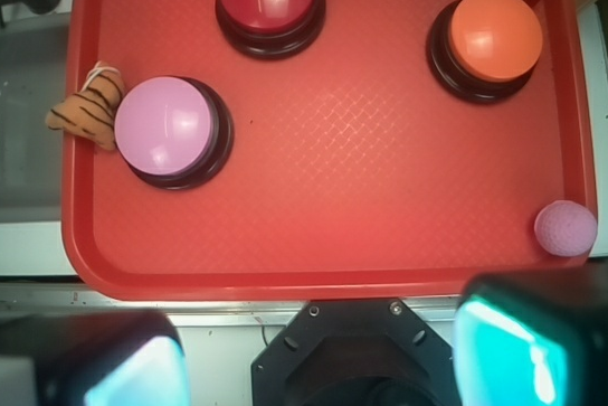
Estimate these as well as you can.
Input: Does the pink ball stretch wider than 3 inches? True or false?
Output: False
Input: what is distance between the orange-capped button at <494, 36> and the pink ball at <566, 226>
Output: 5.8 inches
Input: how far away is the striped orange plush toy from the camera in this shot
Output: 9.9 inches
